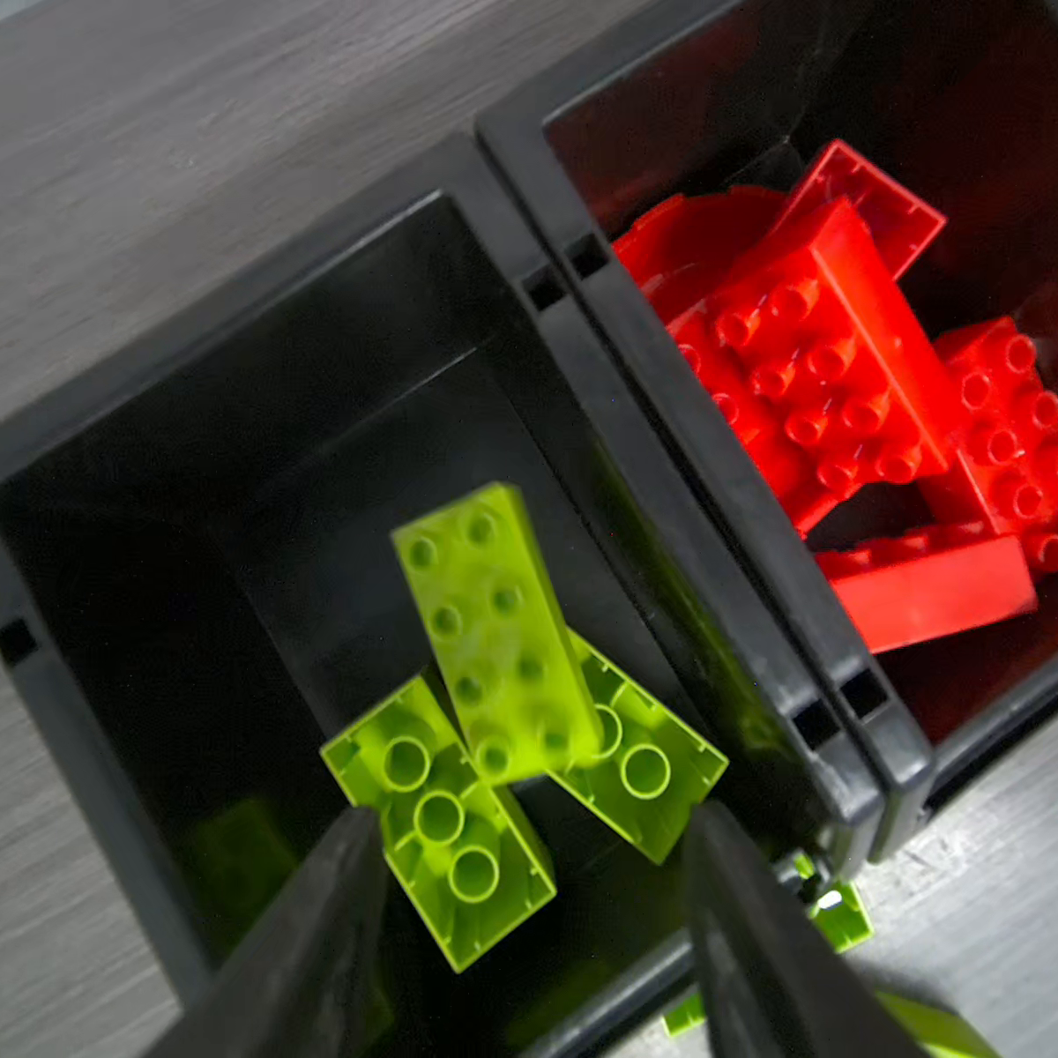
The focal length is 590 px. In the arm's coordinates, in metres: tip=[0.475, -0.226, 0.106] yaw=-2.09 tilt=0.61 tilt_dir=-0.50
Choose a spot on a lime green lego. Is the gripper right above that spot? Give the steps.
Lime green lego: pixel (463, 846)
Where the gripper would land: (521, 780)
Offset right in the picture ≈ -0.016 m
Offset up in the picture ≈ -0.023 m
Picture right, in the arm's axes = (cos(yaw), sin(yaw)) = (cos(-2.09), sin(-2.09)) = (-0.496, -0.868)
Picture up, in the arm's axes = (-sin(yaw), cos(yaw)) = (0.868, -0.496)
Move = offset right * picture right + offset up * picture up = -0.016 * (-0.496, -0.868) + (-0.023) * (0.868, -0.496) = (-0.012, 0.025) m
Target = tip + move = (0.475, -0.226) + (-0.012, 0.025) = (0.463, -0.201) m
Length of the move = sqrt((-0.012)^2 + 0.025^2) = 0.028 m
Lined up (within 0.02 m)? 0.028 >= 0.02, so no
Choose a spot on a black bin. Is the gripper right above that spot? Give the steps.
Black bin: pixel (1003, 104)
Where the gripper would land: (521, 780)
Offset right in the picture ≈ 0.108 m
Offset up in the picture ≈ 0.139 m
Picture right, in the arm's axes = (cos(yaw), sin(yaw)) = (cos(-2.09), sin(-2.09)) = (-0.496, -0.868)
Picture up, in the arm's axes = (-sin(yaw), cos(yaw)) = (0.868, -0.496)
Move = offset right * picture right + offset up * picture up = 0.108 * (-0.496, -0.868) + 0.139 * (0.868, -0.496) = (0.067, -0.163) m
Target = tip + move = (0.475, -0.226) + (0.067, -0.163) = (0.542, -0.389) m
Length of the move = sqrt(0.067^2 + (-0.163)^2) = 0.176 m
Lined up (within 0.02 m)? 0.176 >= 0.02, so no
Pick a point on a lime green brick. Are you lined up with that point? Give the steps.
Lime green brick: pixel (657, 769)
Where the gripper would land: (521, 780)
Offset right in the picture ≈ 0.036 m
Offset up in the picture ≈ -0.006 m
Picture right, in the arm's axes = (cos(yaw), sin(yaw)) = (cos(-2.09), sin(-2.09)) = (-0.496, -0.868)
Picture up, in the arm's axes = (-sin(yaw), cos(yaw)) = (0.868, -0.496)
Move = offset right * picture right + offset up * picture up = 0.036 * (-0.496, -0.868) + (-0.006) * (0.868, -0.496) = (-0.023, -0.028) m
Target = tip + move = (0.475, -0.226) + (-0.023, -0.028) = (0.452, -0.254) m
Length of the move = sqrt((-0.023)^2 + (-0.028)^2) = 0.036 m
Lined up (within 0.02 m)? 0.036 >= 0.02, so no
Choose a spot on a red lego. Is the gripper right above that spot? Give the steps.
Red lego: pixel (927, 585)
Where the gripper would land: (521, 780)
Offset right in the picture ≈ 0.103 m
Offset up in the picture ≈ 0.039 m
Picture right, in the arm's axes = (cos(yaw), sin(yaw)) = (cos(-2.09), sin(-2.09)) = (-0.496, -0.868)
Picture up, in the arm's axes = (-sin(yaw), cos(yaw)) = (0.868, -0.496)
Move = offset right * picture right + offset up * picture up = 0.103 * (-0.496, -0.868) + 0.039 * (0.868, -0.496) = (-0.017, -0.109) m
Target = tip + move = (0.475, -0.226) + (-0.017, -0.109) = (0.458, -0.335) m
Length of the move = sqrt((-0.017)^2 + (-0.109)^2) = 0.110 m
Lined up (within 0.02 m)? 0.110 >= 0.02, so no
